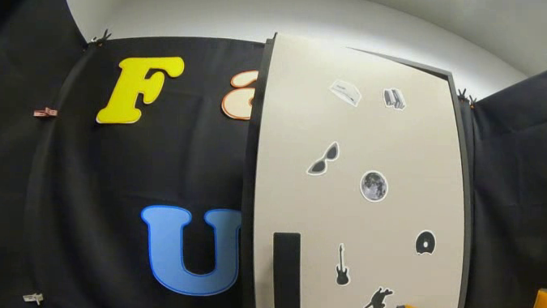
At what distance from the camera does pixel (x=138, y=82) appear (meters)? 0.894 m
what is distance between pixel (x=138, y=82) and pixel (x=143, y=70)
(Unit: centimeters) 7.0 cm
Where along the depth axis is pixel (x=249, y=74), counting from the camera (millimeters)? 1018 mm
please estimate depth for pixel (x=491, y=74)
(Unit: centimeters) 140.4 cm
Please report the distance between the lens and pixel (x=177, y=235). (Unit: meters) 0.743 m
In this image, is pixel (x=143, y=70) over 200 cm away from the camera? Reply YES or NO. NO
